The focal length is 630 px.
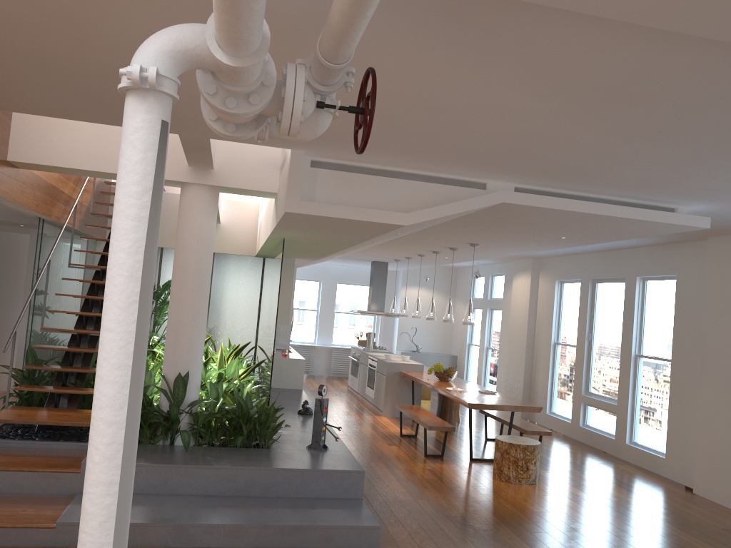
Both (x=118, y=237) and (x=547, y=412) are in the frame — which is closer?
(x=118, y=237)

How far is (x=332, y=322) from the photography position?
14.5 metres

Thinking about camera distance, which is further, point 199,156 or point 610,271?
point 610,271

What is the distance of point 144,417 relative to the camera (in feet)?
17.1

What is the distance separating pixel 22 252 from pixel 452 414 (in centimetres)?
679

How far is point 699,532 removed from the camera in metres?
5.34

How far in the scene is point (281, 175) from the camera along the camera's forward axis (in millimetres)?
5201

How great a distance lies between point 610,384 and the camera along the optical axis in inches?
338

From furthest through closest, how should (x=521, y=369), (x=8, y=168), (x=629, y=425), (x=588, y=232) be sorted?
(x=521, y=369) > (x=629, y=425) > (x=588, y=232) > (x=8, y=168)

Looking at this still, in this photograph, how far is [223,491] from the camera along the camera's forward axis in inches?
187

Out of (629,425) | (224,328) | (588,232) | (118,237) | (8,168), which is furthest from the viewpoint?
(224,328)

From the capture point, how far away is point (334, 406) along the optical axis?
10.2 m

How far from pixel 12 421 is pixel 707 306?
21.9ft

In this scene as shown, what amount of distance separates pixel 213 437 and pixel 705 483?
4978mm

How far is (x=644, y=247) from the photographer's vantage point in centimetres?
803

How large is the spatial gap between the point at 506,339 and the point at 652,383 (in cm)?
407

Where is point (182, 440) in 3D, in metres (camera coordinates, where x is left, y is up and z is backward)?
(1.45, -1.32, -5.02)

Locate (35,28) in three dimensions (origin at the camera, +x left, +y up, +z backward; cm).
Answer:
(139, 103, -266)

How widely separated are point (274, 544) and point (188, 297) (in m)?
2.15

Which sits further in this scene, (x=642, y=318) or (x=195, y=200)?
(x=642, y=318)

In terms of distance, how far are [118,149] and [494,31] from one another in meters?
3.86

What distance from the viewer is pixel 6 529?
12.8 ft

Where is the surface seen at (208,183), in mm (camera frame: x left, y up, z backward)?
(1336, 776, -5396)
